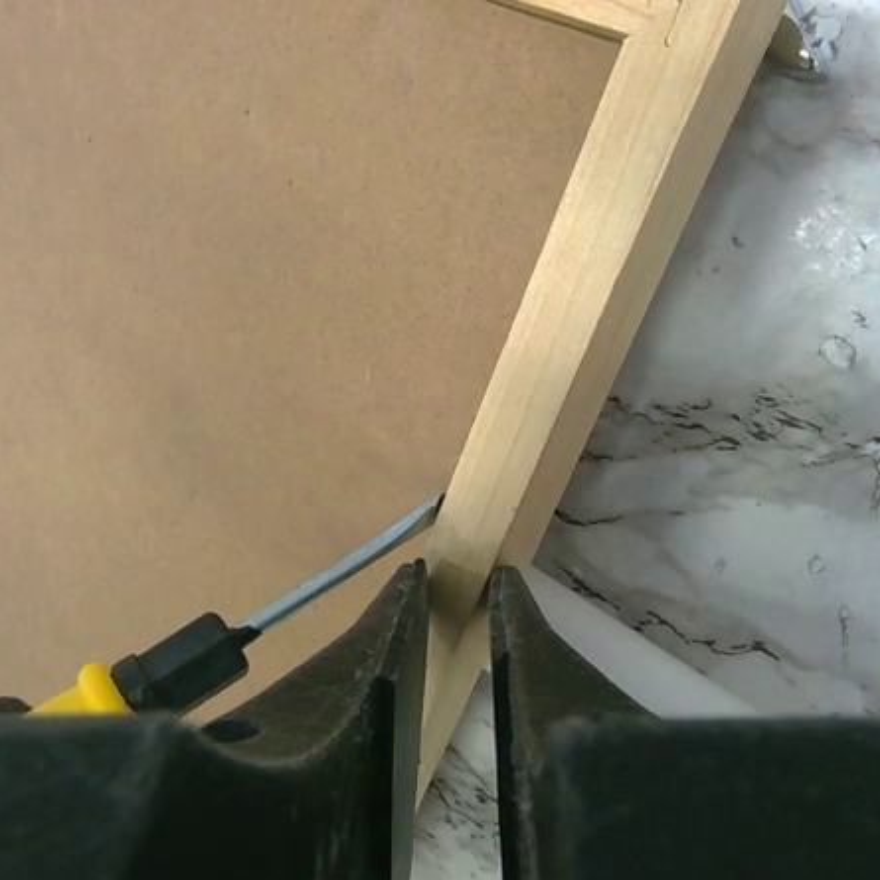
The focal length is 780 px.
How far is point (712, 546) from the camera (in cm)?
15.9
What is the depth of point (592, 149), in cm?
13.3
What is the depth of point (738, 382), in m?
0.149
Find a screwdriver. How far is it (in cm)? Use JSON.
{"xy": [198, 661], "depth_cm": 13.4}
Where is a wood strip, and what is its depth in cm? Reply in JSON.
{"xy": [681, 74], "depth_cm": 12.5}
